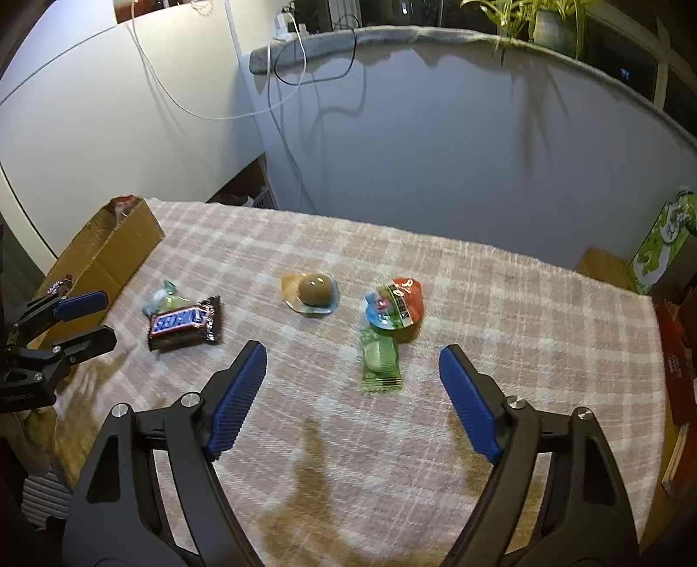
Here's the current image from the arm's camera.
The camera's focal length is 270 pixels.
Give a pixel on a brown dome-shaped sweet, and its distance along the optical axis in centimetres. If something is missing from the image, reply "N/A".
=> (312, 292), 19.9 cm
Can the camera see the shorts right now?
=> Nope.
How far does point (335, 158) lie from the point of view of this shot?
=> 66.8 cm.
Point (342, 384) is how far from the red-lidded jelly cup @ (394, 303)? If something is missing from the image, reply "N/A".
=> 6.3 cm.
